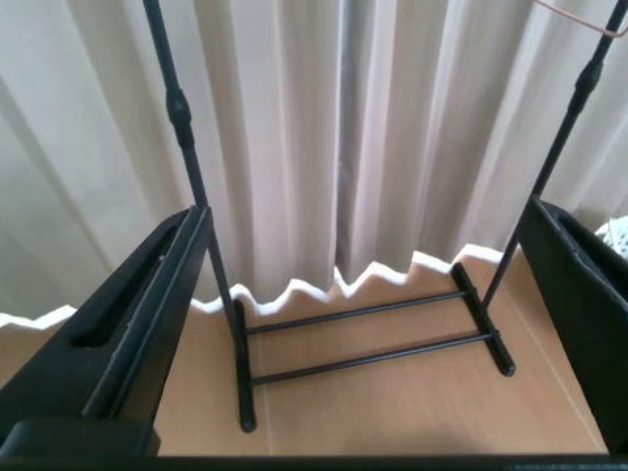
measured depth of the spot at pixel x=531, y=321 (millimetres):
1347
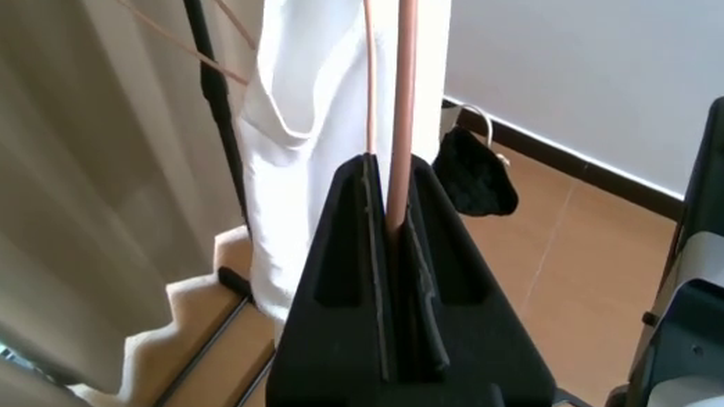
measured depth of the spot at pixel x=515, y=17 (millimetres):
1341
